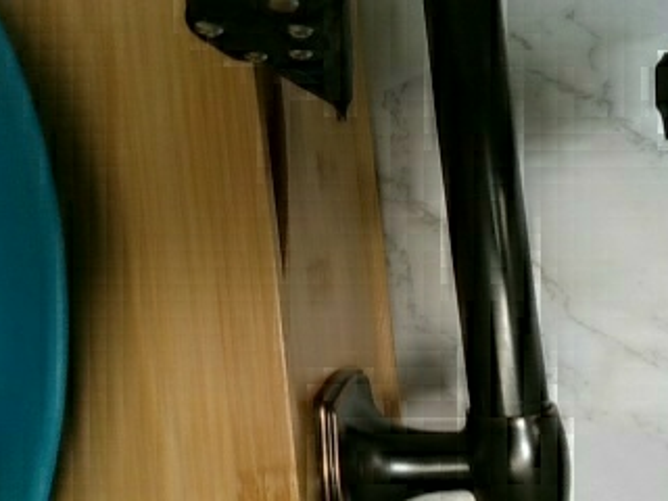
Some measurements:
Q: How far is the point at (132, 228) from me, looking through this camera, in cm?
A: I'd estimate 15.3cm.
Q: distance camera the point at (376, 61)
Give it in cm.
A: It's roughly 27.4cm from the lens.
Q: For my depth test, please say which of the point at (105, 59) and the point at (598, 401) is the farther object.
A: The point at (598, 401) is more distant.
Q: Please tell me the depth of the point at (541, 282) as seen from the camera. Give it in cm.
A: Roughly 25.6cm.
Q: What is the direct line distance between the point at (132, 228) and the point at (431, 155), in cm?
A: The distance is about 14.9cm.
